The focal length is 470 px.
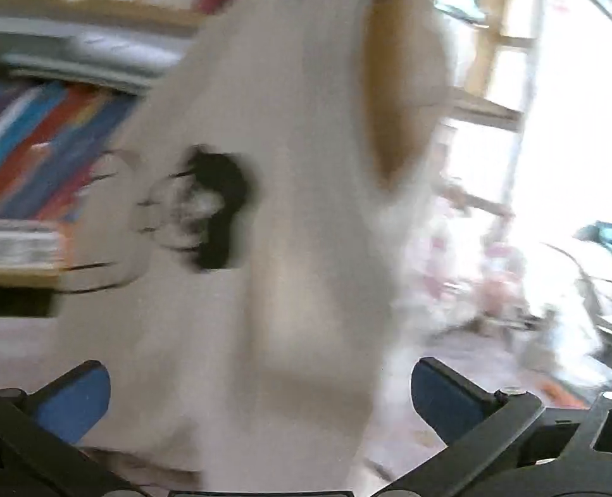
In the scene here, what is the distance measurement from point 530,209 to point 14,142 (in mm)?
1298

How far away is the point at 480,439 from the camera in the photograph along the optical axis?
0.077 metres

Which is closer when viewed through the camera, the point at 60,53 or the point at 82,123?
the point at 60,53

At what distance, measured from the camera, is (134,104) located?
0.497 metres

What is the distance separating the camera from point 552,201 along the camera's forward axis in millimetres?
1341

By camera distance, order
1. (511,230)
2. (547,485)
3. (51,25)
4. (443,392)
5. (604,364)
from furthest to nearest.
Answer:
(511,230) > (604,364) > (51,25) > (443,392) > (547,485)

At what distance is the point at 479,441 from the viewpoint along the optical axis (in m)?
0.077

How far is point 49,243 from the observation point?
17.48 inches

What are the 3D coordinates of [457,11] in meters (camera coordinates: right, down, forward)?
(0.224, -0.336, 0.596)

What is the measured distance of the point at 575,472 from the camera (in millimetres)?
62

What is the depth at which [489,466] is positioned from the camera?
6.9 cm

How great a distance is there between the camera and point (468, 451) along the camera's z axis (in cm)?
7.3

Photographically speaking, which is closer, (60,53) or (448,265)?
(60,53)

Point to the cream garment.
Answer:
(280, 206)

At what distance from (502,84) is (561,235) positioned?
0.812m

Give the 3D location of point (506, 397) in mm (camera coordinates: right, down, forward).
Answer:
(45, 33, 95)

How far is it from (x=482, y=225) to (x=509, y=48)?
0.311 metres

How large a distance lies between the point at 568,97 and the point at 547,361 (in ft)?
3.753
